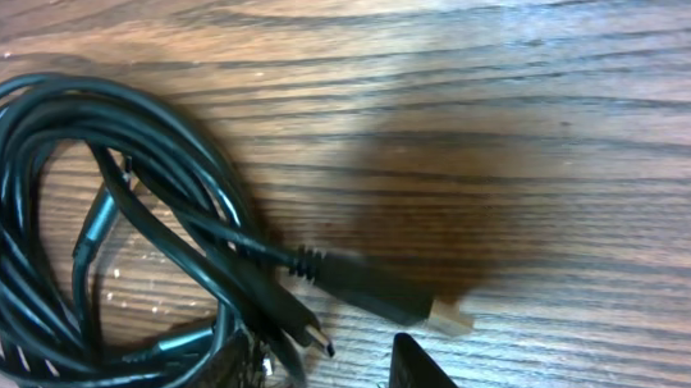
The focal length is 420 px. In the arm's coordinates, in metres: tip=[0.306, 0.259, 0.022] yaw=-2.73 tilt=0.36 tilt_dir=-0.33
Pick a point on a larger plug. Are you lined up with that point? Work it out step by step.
Larger plug: at (389, 301)
Where the gripper would land: (356, 306)
Error right in the image ~ 0.010 m
Error up in the image ~ 0.002 m
Image right, in the arm's axes = (cos(yaw), sin(yaw)) = (cos(-2.73), sin(-2.73)) = (-0.916, -0.400)
Image up, in the arm's axes = (-sin(yaw), cos(yaw)) = (0.400, -0.916)
Move = error right * image right + error up * image up = 0.010 * (-0.916, -0.400) + 0.002 * (0.400, -0.916) = (-0.008, -0.006) m
Goal = tip + move = (0.306, 0.259) + (-0.008, -0.006) = (0.298, 0.253) m
Distance to move = sqrt((-0.008)**2 + (-0.006)**2) = 0.010 m
Lined up (within 0.02 m)? 0.010 < 0.02, so yes
